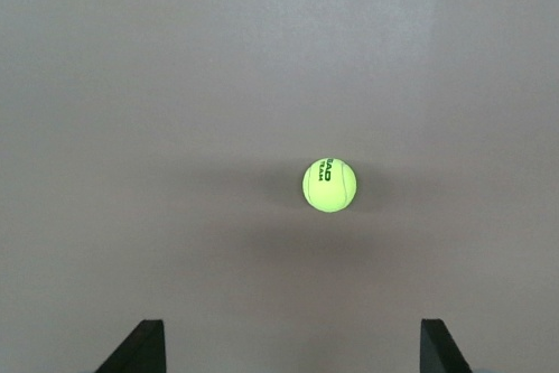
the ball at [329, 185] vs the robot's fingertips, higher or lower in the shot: Higher.
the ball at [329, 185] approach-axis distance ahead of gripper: 13.2 inches.
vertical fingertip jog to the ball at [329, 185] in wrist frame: 0.3 inches up.
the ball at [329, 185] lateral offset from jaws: 0.8 inches to the right.
